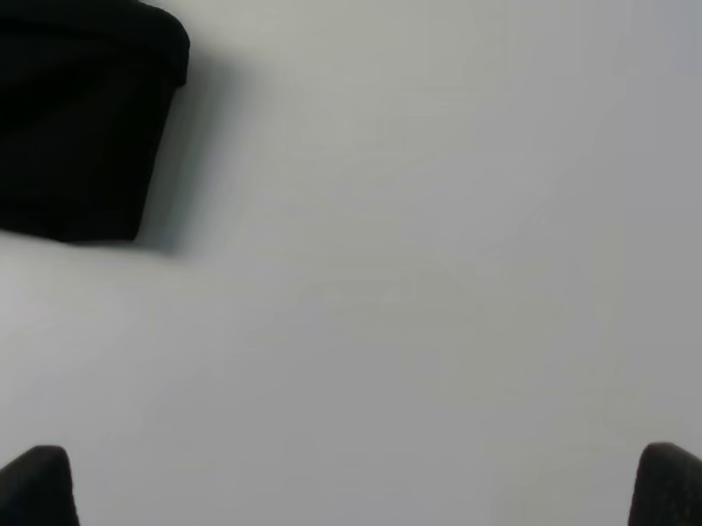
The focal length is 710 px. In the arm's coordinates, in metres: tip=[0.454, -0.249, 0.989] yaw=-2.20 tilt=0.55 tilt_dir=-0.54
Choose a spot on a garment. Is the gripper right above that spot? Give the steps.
Garment: pixel (60, 117)
Spot straight below the gripper: (356, 422)
Error right in the image ≈ -0.162 m
Error up in the image ≈ 0.168 m
Image right, in the arm's axes = (cos(yaw), sin(yaw)) = (cos(-2.20), sin(-2.20)) = (-0.589, -0.808)
Image up, in the arm's axes = (-sin(yaw), cos(yaw)) = (0.808, -0.589)
Move = error right * image right + error up * image up = -0.162 * (-0.589, -0.808) + 0.168 * (0.808, -0.589) = (0.231, 0.032) m
Goal = tip + move = (0.454, -0.249) + (0.231, 0.032) = (0.685, -0.217) m
Length of the move = sqrt(0.231^2 + 0.032^2) = 0.233 m
Lined up (within 0.02 m)? 0.233 >= 0.02, so no
